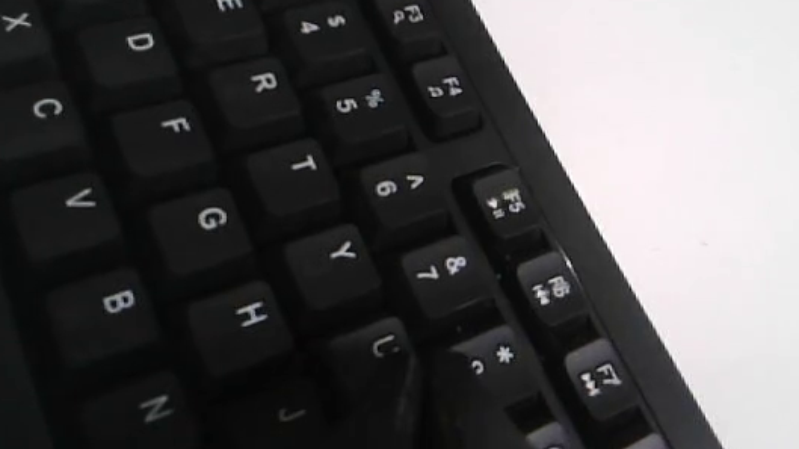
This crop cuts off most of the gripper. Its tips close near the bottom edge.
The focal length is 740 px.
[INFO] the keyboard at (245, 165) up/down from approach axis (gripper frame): 3.8 cm up.
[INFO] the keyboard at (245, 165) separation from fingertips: 6.0 cm.
